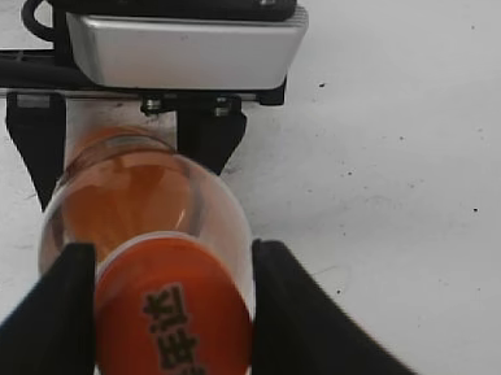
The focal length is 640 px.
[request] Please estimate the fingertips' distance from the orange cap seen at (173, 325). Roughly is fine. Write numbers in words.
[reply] Nineteen millimetres.
